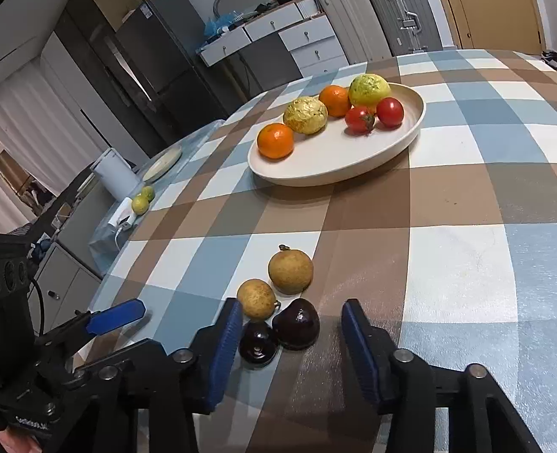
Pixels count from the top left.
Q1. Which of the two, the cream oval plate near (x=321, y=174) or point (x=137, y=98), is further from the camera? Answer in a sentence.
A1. For the cream oval plate near (x=321, y=174) versus point (x=137, y=98), the deeper object is point (x=137, y=98).

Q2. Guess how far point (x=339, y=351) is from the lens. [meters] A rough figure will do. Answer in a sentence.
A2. Point (x=339, y=351) has a depth from the camera of 0.12 m.

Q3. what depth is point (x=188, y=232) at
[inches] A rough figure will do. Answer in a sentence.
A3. Point (x=188, y=232) is at a depth of 12 in.

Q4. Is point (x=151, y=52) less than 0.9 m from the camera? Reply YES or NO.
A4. NO.

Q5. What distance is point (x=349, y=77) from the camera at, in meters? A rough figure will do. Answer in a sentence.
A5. Seen from the camera, point (x=349, y=77) lies at a depth of 0.42 m.

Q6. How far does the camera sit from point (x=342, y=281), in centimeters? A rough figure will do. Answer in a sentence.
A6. From where the picture was taken, point (x=342, y=281) is about 15 cm away.

